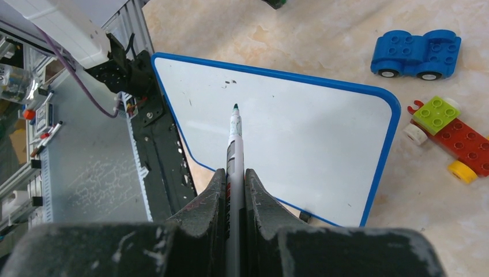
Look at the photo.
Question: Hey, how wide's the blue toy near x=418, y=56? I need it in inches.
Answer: I'd put it at 2.0 in.

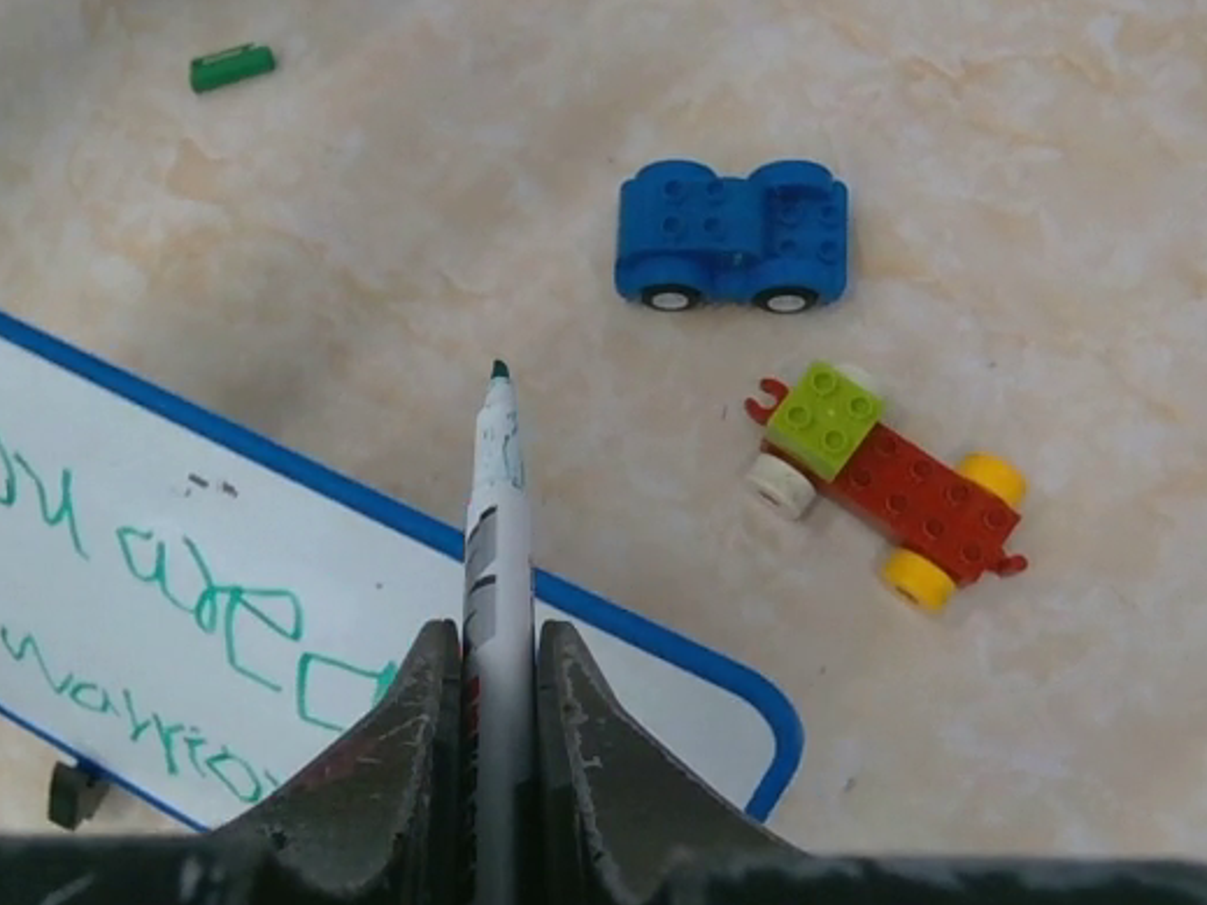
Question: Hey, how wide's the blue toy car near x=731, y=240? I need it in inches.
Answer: I'd put it at 1.9 in.

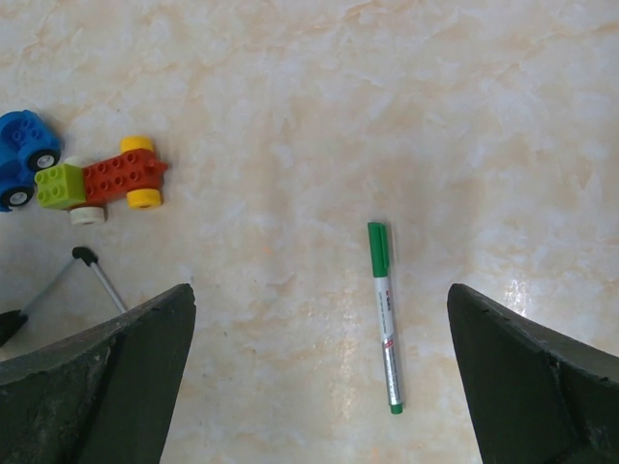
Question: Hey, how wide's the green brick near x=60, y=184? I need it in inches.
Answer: I'd put it at 1.5 in.

